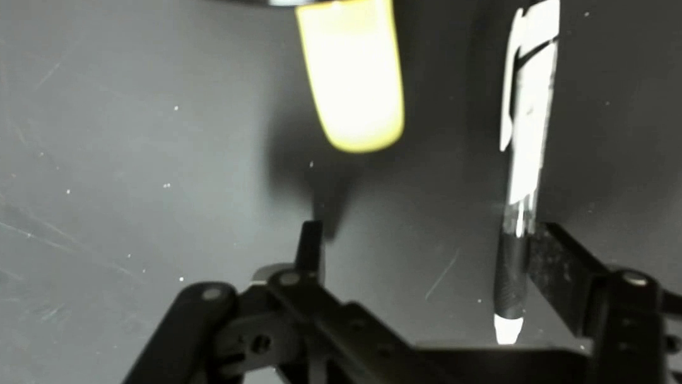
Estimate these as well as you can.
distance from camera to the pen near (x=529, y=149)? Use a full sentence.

From the viewpoint of this photo, the pen near (x=529, y=149) is 15.5 cm away.

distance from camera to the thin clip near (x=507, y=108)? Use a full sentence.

From the viewpoint of this photo, the thin clip near (x=507, y=108) is 15.4 cm away.

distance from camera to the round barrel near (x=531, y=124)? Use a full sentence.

From the viewpoint of this photo, the round barrel near (x=531, y=124) is 15.1 cm away.

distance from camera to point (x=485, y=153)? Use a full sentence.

From the viewpoint of this photo, point (x=485, y=153) is 16.2 cm away.

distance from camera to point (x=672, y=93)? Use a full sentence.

From the viewpoint of this photo, point (x=672, y=93) is 15.2 cm away.

